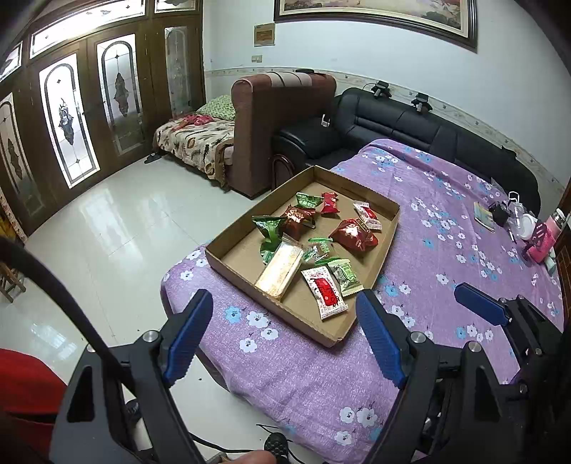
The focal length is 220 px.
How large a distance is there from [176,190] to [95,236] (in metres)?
0.888

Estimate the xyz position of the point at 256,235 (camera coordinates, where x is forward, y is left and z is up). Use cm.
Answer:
(35.1, 4.3, 0.0)

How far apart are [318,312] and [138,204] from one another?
1.991 m

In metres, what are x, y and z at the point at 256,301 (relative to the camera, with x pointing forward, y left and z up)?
(0.271, 0.035, -0.084)

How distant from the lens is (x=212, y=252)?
295 mm

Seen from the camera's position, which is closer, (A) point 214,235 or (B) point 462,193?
(B) point 462,193

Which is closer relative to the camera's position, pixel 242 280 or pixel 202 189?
pixel 242 280

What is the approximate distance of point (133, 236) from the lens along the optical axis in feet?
4.578

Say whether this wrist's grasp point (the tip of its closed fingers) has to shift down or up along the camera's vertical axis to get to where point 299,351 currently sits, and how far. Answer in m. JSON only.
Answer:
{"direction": "down", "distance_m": 0.100}

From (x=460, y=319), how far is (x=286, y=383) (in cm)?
29.2

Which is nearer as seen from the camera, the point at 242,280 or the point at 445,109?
the point at 242,280

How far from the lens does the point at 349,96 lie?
4.690 feet

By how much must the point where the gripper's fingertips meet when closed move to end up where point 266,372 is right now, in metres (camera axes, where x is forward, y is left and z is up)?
(0.079, 0.019, -0.116)

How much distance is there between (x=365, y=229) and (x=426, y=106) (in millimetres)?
1570

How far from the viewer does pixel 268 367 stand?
21.3 centimetres

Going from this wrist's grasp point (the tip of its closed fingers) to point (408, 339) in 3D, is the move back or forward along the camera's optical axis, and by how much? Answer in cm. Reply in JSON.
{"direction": "back", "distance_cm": 6.1}

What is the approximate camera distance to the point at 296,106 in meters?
1.404

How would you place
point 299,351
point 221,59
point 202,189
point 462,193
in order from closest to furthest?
point 299,351 < point 462,193 < point 202,189 < point 221,59

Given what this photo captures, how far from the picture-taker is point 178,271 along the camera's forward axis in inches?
11.83

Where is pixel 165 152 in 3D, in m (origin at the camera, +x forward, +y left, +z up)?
(2.342, 1.482, 1.038)

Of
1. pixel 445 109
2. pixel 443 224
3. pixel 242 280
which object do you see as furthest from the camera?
pixel 445 109

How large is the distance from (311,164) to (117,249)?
1531mm

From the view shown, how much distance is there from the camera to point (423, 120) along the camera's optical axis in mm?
1172

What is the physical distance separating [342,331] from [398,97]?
6.166ft

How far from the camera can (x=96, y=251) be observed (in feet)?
4.173

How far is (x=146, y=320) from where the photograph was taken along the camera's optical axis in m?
0.961

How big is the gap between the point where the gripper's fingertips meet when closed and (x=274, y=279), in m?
0.148
